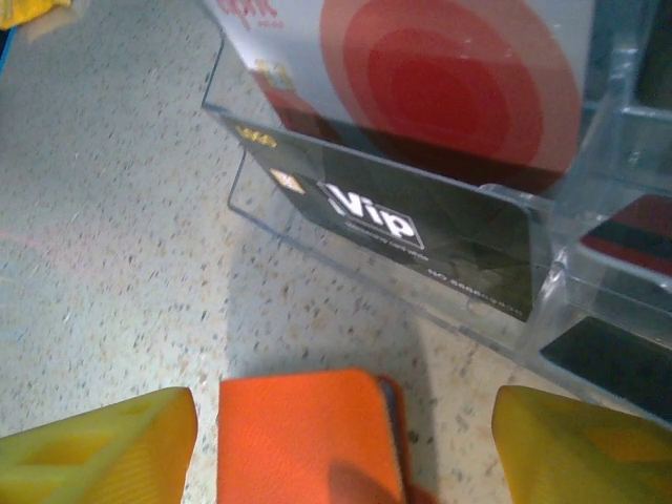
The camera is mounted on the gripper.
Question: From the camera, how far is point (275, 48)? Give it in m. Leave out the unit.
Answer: 0.094

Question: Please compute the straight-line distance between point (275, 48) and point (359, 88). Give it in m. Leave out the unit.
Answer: 0.023

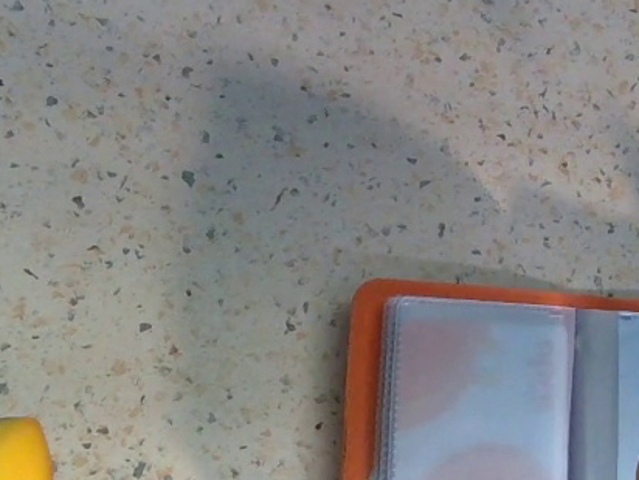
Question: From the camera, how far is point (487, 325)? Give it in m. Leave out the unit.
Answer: 0.166

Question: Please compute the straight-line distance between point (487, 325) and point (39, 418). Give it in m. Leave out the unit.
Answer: 0.117

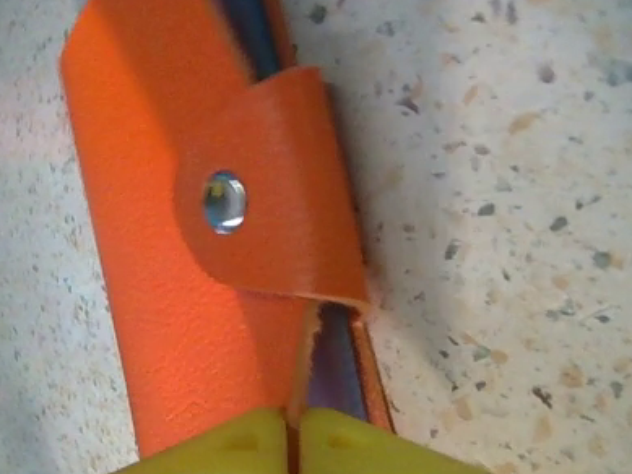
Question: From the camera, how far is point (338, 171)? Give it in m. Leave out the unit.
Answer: 0.092

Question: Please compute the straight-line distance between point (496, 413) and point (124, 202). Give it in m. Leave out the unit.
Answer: 0.079

